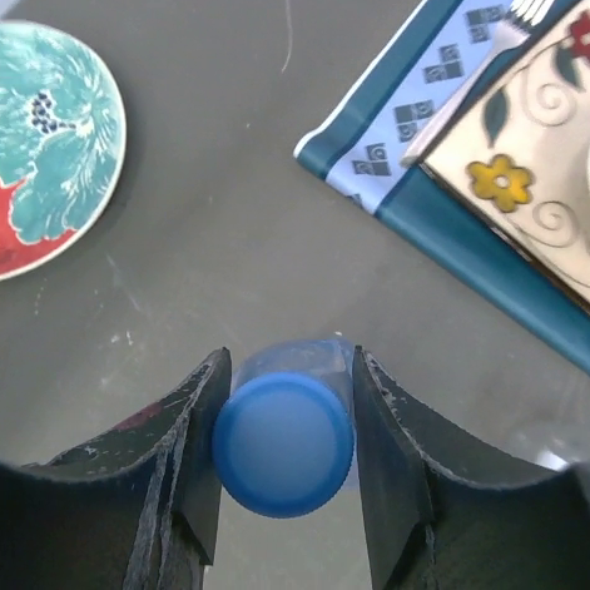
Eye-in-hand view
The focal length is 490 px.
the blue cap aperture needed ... 1.2 inches
